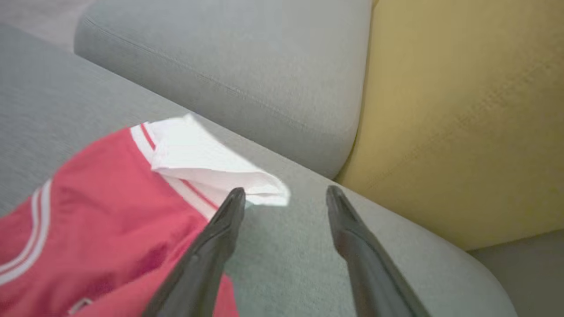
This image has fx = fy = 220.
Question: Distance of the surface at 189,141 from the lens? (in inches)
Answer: around 7.4 inches

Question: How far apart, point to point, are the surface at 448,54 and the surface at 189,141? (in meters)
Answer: around 0.362 meters

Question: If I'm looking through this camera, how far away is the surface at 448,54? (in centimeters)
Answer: around 29.6 centimeters

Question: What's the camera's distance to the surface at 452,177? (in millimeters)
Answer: around 299 millimeters

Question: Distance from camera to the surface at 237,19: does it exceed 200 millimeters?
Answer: yes

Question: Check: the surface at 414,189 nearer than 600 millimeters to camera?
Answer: yes

